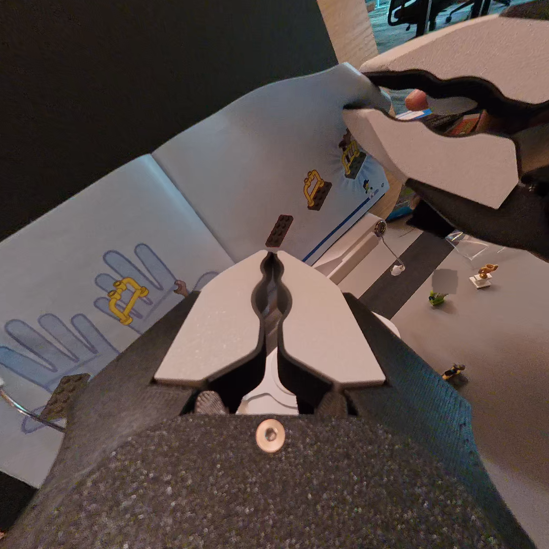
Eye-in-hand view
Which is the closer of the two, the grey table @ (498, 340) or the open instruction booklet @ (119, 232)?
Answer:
the open instruction booklet
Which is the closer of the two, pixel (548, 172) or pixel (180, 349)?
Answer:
pixel (180, 349)
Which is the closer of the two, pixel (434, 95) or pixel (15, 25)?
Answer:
pixel (15, 25)
